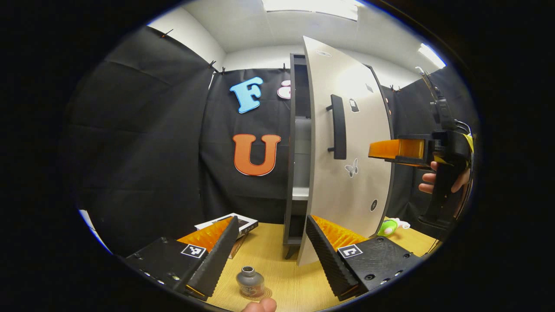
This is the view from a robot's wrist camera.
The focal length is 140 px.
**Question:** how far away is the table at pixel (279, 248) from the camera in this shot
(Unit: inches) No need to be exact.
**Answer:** about 20 inches

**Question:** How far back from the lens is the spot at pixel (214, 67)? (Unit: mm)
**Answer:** about 855 millimetres

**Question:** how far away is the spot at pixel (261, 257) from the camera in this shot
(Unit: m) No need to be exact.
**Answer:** about 0.42 metres

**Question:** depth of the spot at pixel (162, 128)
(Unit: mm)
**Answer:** about 579 millimetres

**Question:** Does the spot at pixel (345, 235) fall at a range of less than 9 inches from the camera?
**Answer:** yes

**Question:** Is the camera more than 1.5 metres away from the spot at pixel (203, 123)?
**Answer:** no

